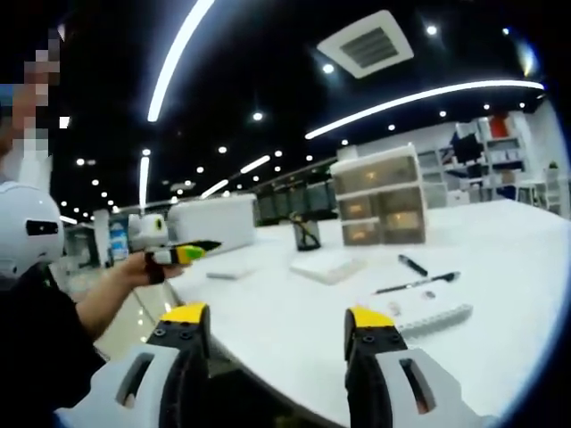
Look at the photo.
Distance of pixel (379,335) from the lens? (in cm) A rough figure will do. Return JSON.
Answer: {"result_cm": 7}
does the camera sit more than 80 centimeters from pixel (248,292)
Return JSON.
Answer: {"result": false}
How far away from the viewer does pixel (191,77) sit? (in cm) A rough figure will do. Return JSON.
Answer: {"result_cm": 179}
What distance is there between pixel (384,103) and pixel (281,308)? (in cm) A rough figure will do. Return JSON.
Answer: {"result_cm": 391}
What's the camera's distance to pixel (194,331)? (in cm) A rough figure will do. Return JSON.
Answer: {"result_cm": 7}
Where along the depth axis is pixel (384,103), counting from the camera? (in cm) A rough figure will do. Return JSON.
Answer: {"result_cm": 268}
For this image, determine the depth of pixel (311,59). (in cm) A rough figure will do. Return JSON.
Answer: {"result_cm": 188}
